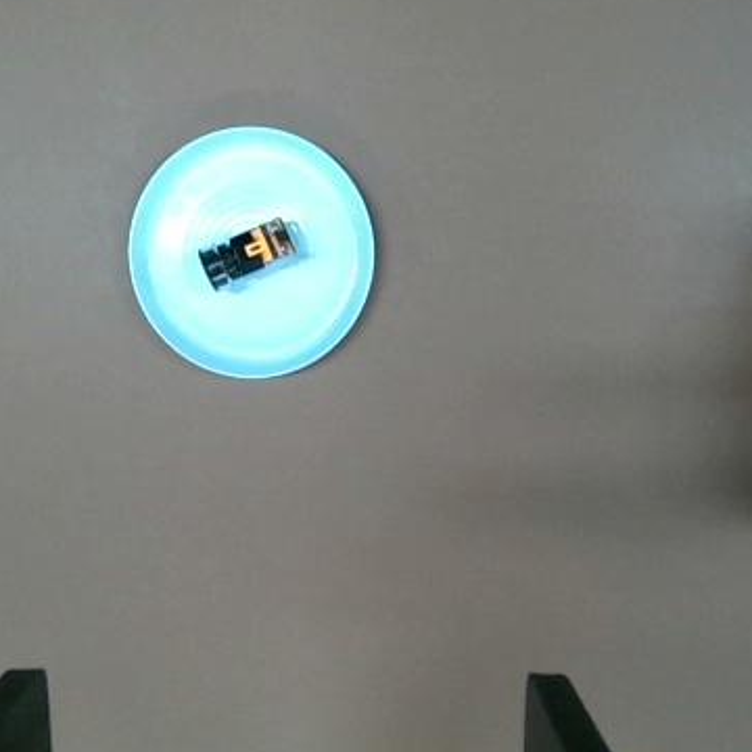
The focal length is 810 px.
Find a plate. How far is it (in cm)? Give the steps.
Pixel: (270, 324)
Edge pixels: (250, 128), (250, 377)
Span in the image = 377 - 128 = 249 px
True span: about 18.4 cm
Distance from the camera = focal length * true span / span in the image = 810 * 18.4 / 249 = 59.9 cm
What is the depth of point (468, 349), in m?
0.624
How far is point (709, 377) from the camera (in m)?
0.617
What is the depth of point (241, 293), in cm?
62.1
